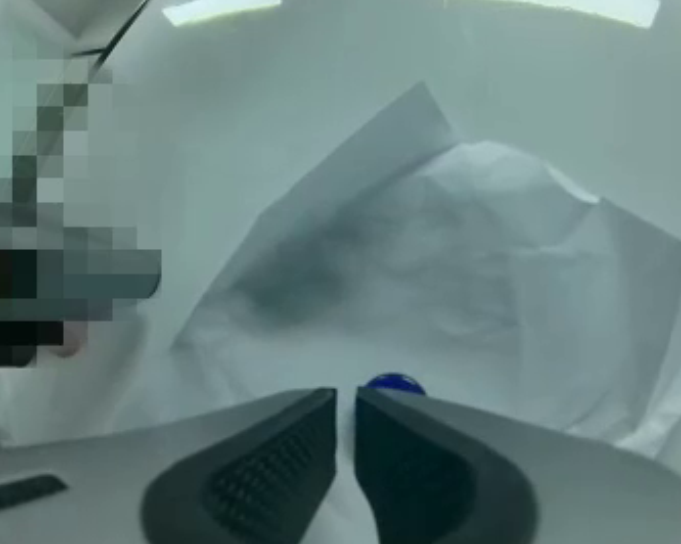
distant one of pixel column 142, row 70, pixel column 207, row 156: Pixel column 142, row 70
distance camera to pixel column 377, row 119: 151 millimeters
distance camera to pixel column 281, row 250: 145 millimeters
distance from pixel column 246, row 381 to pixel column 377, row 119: 148 millimeters
